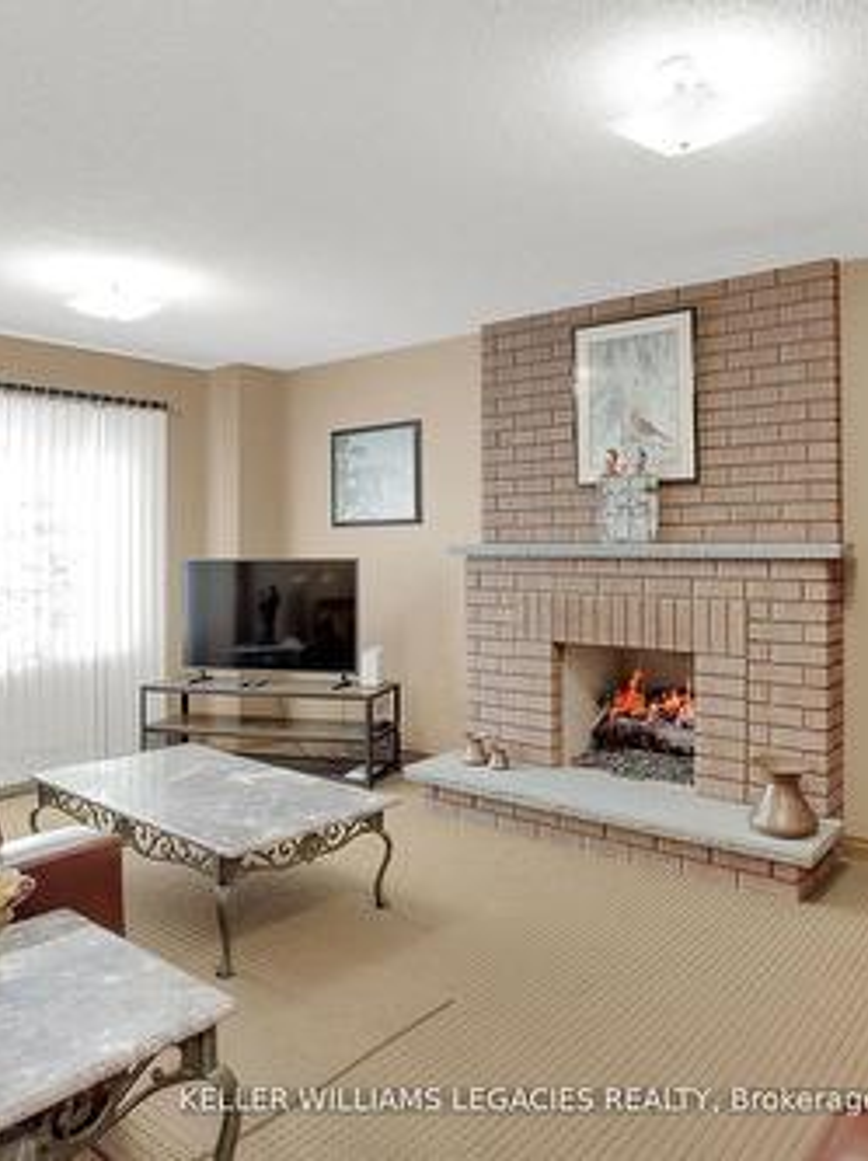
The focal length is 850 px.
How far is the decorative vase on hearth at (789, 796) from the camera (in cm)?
313.1
